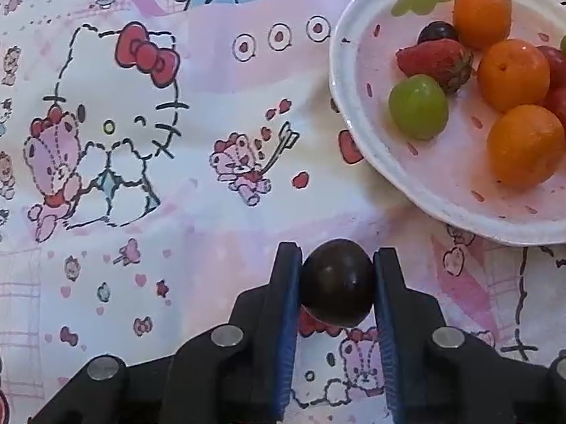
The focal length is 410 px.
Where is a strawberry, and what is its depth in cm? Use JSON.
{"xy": [445, 59], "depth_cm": 21.3}
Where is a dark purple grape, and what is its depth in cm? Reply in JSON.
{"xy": [338, 279], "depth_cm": 10.9}
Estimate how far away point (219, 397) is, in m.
0.063
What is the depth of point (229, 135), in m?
0.216
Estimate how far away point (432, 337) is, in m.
0.076
